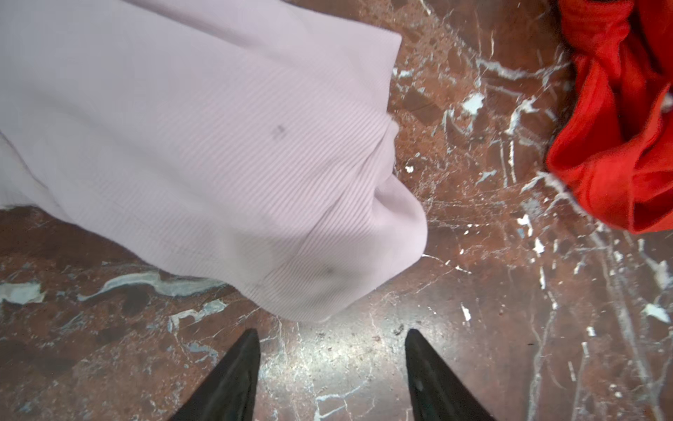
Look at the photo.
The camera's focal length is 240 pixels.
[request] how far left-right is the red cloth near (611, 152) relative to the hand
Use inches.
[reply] 8 in to the right.
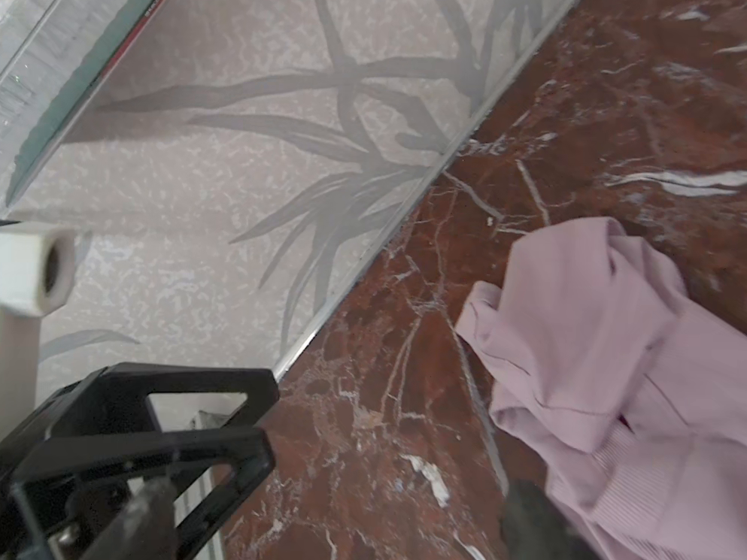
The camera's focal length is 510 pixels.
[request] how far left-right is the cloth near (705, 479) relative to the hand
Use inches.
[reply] 7 in to the right.
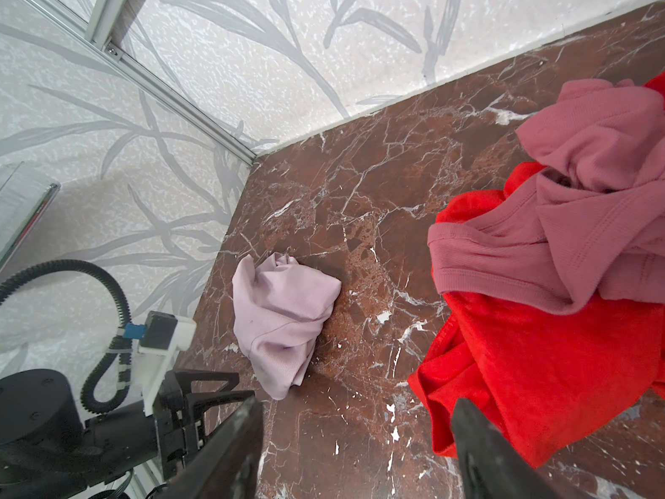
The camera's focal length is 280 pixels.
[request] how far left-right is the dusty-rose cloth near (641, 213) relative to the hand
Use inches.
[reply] 7 in to the right.
